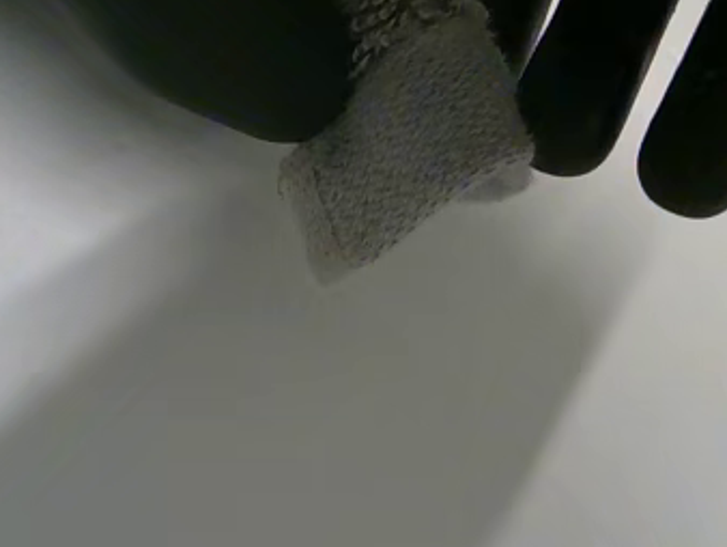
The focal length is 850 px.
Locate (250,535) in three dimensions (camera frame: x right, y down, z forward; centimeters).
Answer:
(-2.2, 5.1, 17.4)

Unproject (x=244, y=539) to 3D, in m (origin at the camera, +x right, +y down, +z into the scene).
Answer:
(-0.023, 0.051, 0.173)

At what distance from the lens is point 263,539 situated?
0.175m

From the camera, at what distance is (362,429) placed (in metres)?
0.193

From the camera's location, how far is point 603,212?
0.247 metres

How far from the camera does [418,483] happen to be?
19.2 centimetres

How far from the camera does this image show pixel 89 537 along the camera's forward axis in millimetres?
164

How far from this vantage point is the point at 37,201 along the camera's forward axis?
18.8 centimetres

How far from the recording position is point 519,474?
20.1 centimetres

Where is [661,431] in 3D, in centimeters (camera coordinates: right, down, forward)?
(7.8, 4.1, 22.0)

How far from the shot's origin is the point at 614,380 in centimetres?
22.5

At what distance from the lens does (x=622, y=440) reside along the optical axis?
21.4 centimetres
